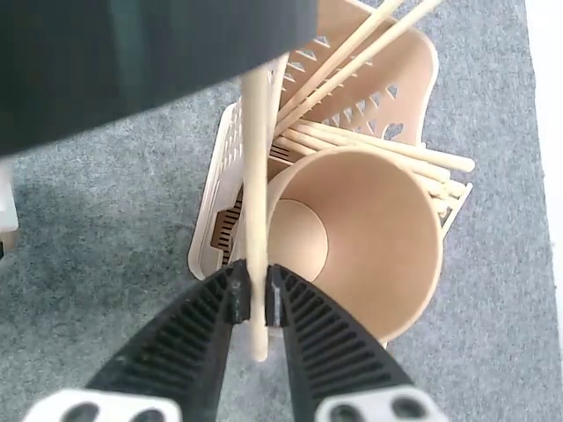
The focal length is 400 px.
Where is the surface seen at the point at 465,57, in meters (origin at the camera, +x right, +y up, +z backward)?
(0.213, 0.171, -0.457)

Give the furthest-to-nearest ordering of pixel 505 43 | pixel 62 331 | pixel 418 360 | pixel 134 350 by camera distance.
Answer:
pixel 505 43, pixel 418 360, pixel 62 331, pixel 134 350

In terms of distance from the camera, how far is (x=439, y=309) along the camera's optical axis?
1.300ft

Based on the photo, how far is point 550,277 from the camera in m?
0.469

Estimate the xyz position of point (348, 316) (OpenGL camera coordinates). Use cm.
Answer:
(1.9, -2.9, -10.6)

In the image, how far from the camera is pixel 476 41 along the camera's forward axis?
0.466 metres

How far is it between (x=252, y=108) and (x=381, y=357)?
0.070 meters

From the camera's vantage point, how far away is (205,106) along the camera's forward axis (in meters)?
0.336

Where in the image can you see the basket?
(222, 162)

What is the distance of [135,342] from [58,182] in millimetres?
238

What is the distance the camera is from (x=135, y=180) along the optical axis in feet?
1.013

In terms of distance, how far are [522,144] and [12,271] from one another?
526mm

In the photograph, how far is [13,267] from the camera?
0.889ft

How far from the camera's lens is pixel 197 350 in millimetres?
93

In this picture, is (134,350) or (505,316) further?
(505,316)

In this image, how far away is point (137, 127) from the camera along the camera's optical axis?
314 mm

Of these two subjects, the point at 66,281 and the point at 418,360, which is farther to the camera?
the point at 418,360

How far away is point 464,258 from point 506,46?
26.9 centimetres
